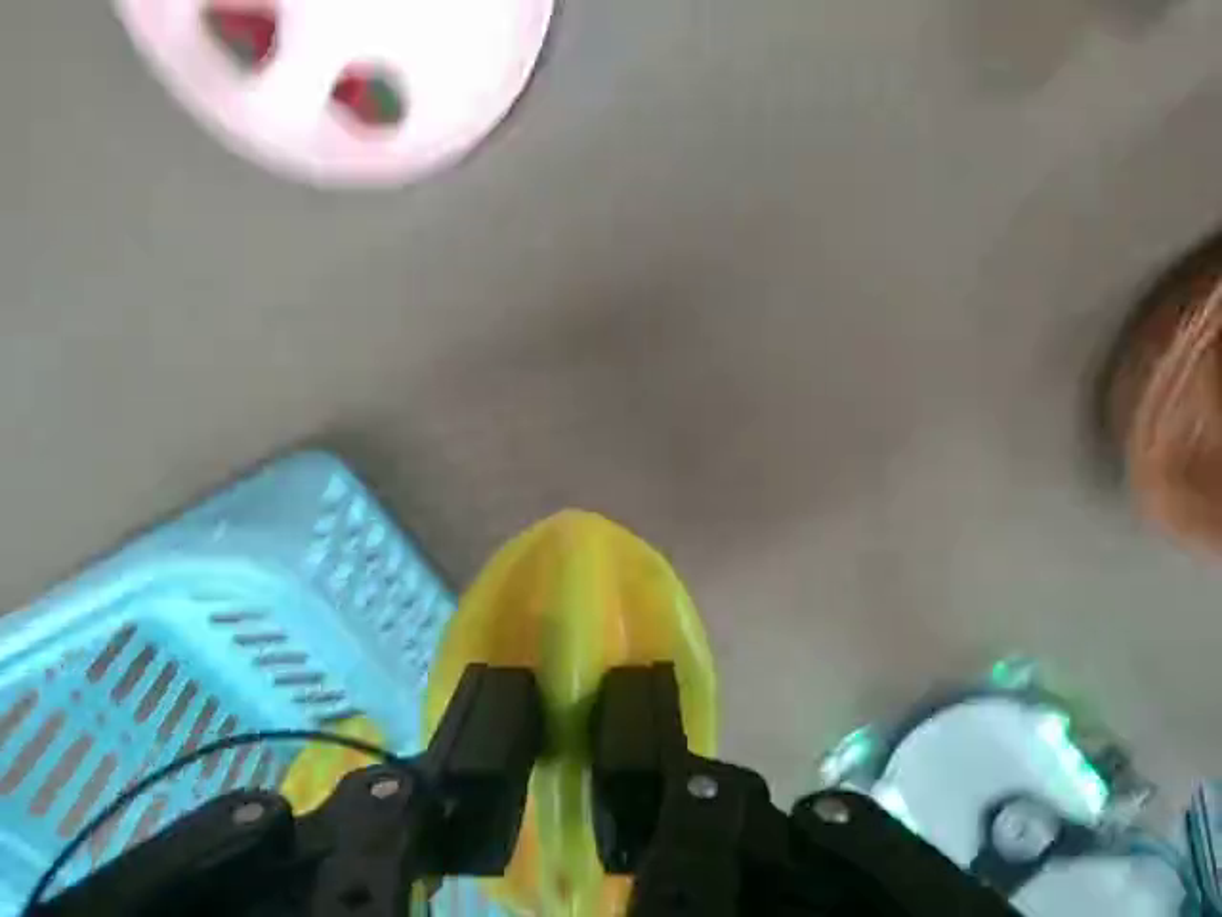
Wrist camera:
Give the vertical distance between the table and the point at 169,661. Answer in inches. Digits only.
1.0
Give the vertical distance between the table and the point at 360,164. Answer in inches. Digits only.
0.6
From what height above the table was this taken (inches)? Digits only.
17.1
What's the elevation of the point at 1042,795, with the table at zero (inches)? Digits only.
3.9
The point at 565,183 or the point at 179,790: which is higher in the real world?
point at 179,790
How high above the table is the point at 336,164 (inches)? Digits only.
0.6
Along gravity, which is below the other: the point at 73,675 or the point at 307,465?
point at 307,465
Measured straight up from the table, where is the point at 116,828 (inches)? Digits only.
5.0
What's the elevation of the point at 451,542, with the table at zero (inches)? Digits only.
0.0
